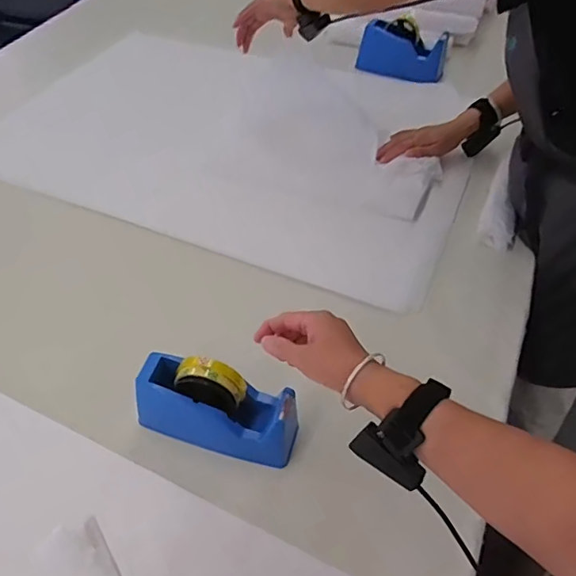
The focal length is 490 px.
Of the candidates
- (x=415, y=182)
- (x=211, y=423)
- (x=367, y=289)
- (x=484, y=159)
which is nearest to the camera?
(x=211, y=423)

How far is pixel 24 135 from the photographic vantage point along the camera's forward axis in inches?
52.45

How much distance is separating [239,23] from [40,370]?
0.780 m

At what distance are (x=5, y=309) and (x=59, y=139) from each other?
0.781 meters

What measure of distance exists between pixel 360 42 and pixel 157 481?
3.999 ft

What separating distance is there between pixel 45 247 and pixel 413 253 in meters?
0.630

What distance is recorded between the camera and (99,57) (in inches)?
55.15

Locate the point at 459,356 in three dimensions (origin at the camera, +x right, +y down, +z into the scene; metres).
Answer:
(0.250, 0.107, 0.756)

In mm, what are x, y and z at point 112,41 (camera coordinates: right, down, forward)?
(-489, -662, 1412)

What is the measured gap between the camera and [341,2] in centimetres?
88.8

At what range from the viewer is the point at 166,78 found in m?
1.433

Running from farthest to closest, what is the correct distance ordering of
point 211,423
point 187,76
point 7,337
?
1. point 187,76
2. point 7,337
3. point 211,423

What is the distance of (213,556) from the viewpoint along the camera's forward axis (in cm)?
50.8

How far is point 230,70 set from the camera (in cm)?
139.4

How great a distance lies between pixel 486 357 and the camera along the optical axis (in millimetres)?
737

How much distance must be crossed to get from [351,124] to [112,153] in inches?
27.92

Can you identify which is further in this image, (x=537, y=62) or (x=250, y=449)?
(x=537, y=62)

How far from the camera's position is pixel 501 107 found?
104.3 centimetres

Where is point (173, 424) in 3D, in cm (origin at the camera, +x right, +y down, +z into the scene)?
(-14.4, 17.1, 58.4)

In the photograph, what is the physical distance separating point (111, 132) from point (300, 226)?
2.529 ft

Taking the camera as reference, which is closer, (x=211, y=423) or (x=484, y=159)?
(x=211, y=423)

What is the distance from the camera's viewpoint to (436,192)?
40.04 inches

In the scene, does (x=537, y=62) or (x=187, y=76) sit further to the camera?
(x=187, y=76)
